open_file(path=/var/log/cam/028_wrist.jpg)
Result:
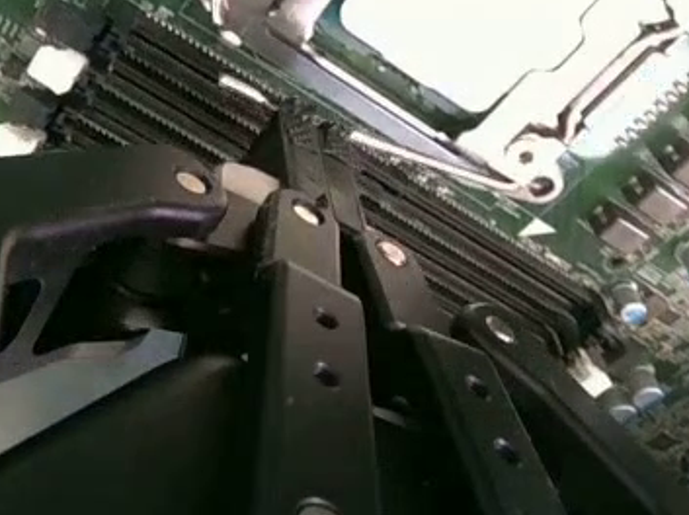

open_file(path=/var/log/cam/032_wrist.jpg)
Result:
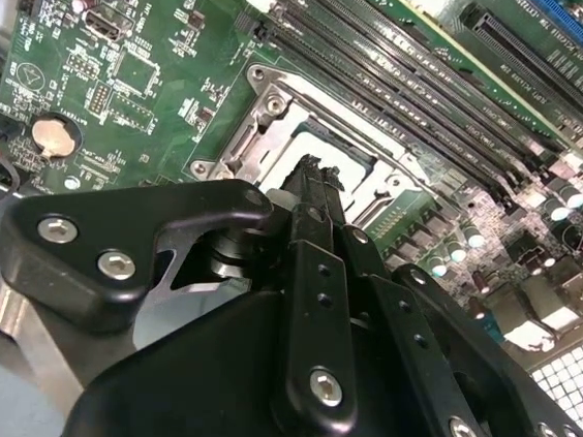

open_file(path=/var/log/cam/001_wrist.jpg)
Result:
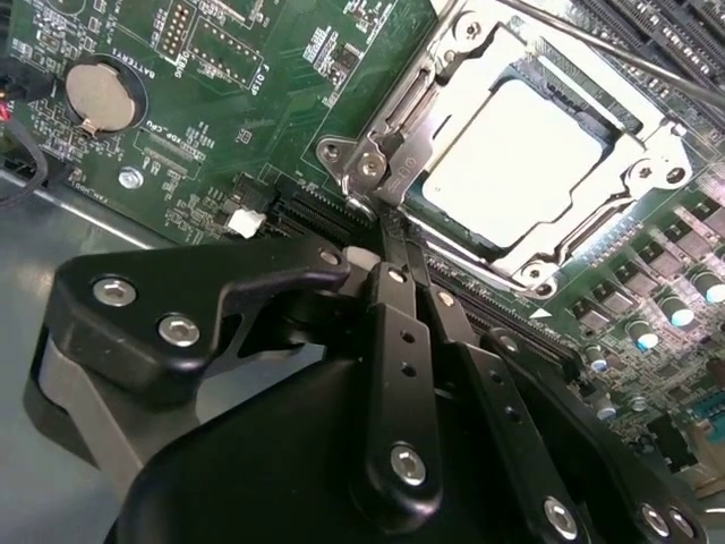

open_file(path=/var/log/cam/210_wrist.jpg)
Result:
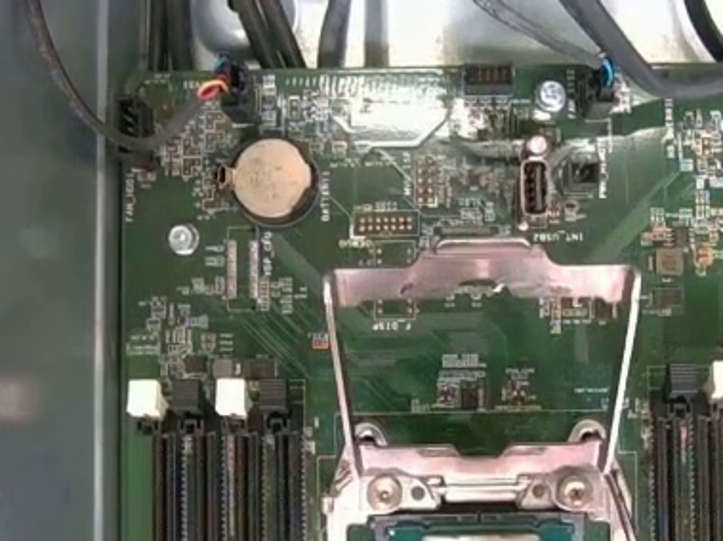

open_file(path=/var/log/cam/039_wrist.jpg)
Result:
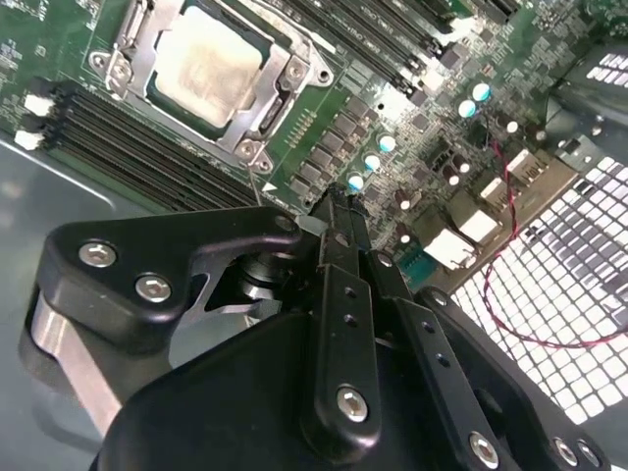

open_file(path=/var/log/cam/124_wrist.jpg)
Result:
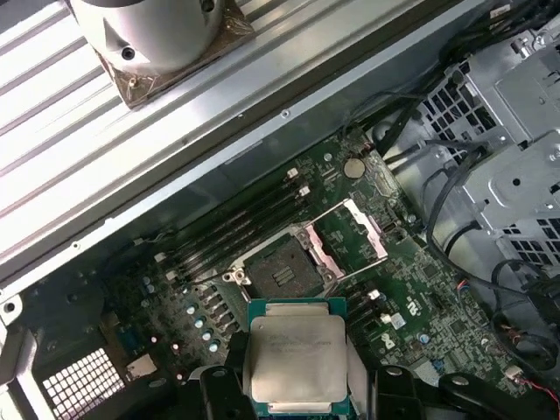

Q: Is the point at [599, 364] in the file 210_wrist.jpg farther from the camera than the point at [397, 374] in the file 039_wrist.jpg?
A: Yes
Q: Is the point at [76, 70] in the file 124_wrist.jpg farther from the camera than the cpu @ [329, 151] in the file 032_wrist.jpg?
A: Yes
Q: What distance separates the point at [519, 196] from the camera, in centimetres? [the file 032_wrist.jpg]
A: 19.0
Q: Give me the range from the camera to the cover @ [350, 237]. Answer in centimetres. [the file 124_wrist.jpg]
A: 33.7
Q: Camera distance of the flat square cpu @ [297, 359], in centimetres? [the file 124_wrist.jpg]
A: 15.4
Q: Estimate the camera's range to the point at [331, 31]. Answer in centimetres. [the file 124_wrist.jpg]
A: 37.1
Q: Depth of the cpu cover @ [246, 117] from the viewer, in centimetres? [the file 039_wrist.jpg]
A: 19.2
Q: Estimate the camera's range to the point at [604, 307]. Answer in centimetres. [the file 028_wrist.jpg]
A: 20.3
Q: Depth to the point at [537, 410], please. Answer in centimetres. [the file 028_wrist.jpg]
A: 11.0
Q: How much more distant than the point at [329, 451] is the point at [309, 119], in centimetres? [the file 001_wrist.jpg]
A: 7.1
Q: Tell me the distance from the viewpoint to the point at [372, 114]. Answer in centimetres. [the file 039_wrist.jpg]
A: 19.6
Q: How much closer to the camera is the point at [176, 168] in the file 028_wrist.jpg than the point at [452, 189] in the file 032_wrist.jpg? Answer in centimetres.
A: 9.8
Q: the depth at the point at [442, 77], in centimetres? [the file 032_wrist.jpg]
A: 17.3
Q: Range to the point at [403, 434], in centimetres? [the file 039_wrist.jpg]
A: 6.8
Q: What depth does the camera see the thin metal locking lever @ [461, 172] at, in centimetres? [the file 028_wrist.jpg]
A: 17.9
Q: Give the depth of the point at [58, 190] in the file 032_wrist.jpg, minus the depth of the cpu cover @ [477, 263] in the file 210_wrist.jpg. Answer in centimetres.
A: 2.8
